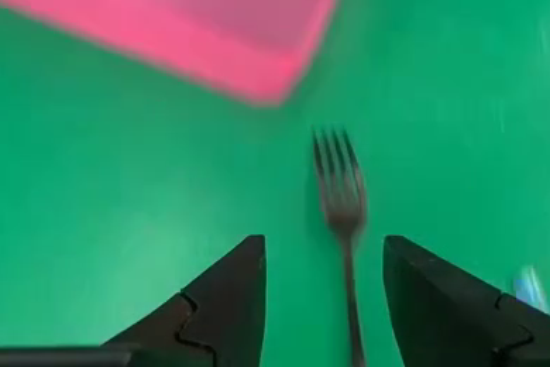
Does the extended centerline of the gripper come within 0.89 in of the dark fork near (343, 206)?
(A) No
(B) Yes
(A)
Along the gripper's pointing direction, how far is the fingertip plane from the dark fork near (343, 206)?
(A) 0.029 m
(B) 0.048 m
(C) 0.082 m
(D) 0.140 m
(D)
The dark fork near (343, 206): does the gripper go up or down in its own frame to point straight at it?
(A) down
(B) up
(A)
